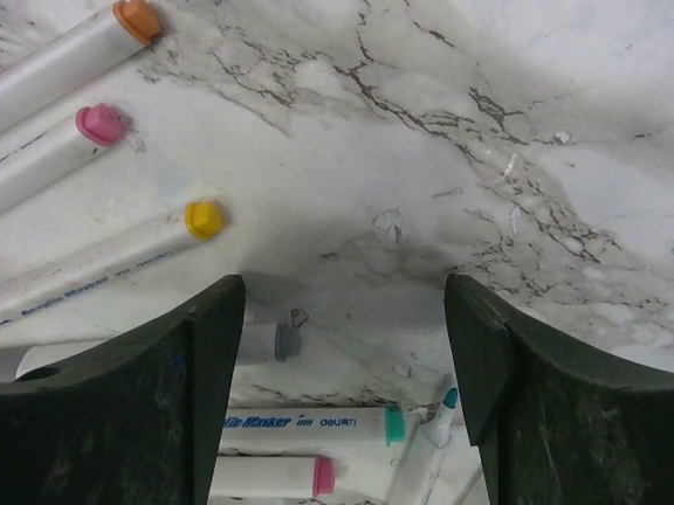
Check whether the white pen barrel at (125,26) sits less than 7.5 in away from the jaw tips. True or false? true
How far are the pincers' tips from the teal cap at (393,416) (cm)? 5.2 cm
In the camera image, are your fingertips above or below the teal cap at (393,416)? above
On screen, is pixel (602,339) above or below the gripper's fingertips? below
